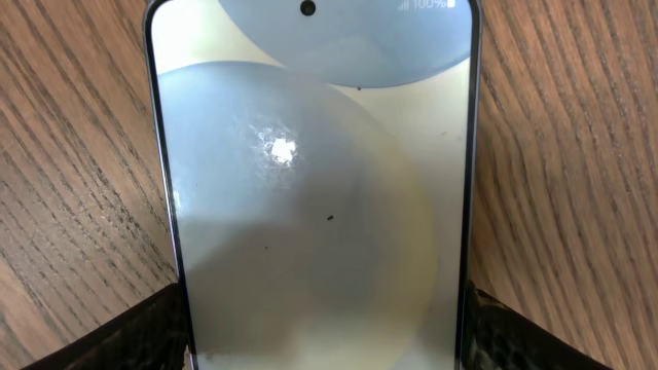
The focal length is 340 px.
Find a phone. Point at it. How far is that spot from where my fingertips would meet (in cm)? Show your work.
Where the fingertips would meet: at (326, 303), depth ≈ 9.5 cm
Phone: at (314, 93), depth ≈ 7.4 cm
Forward = object depth − fingertip depth = 7.4 − 9.5 = -2.1 cm
Right of the fingertips ≈ -0.3 cm
Down from the fingertips ≈ -5.4 cm
Straight-line distance = √(forward² + right² + down²) = √((-2.1)² + (-0.3)² + (-5.4)²) = 5.8 cm
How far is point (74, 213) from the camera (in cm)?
9.6
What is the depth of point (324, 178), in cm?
7.9
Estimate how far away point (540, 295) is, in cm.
10.0
